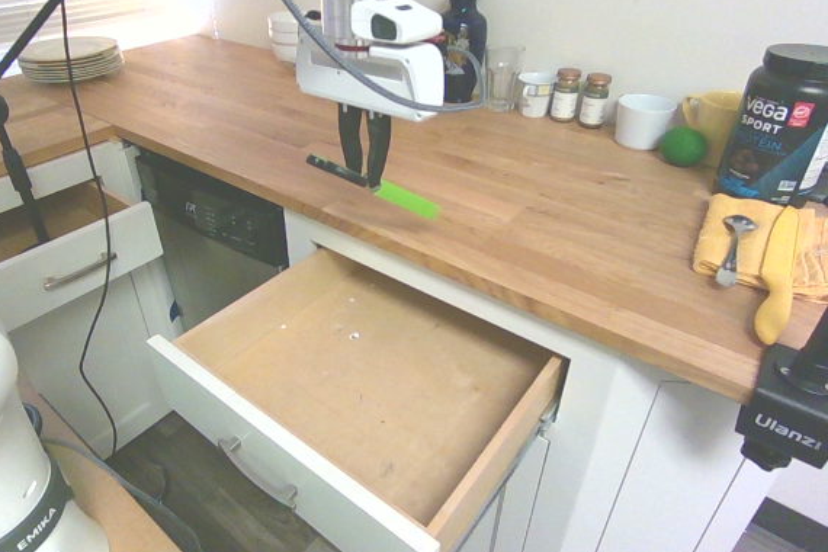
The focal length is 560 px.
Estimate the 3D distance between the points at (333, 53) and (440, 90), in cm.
13.5
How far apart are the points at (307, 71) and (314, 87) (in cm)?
2.1
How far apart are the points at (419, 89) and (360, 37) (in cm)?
8.0
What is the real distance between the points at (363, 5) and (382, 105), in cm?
10.3
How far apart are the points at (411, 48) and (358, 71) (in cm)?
8.1
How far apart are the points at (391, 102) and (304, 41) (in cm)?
14.4
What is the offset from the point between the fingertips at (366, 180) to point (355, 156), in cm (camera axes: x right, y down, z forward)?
-1.4, -2.9, -1.5
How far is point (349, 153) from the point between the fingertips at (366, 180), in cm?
4.1
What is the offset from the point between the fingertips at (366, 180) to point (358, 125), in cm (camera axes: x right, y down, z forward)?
-1.1, -6.3, -2.9
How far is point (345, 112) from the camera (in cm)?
66.0
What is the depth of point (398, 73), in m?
0.58
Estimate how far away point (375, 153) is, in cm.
65.2
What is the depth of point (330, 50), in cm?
63.0
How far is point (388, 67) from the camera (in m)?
0.58
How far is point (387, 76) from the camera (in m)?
0.59
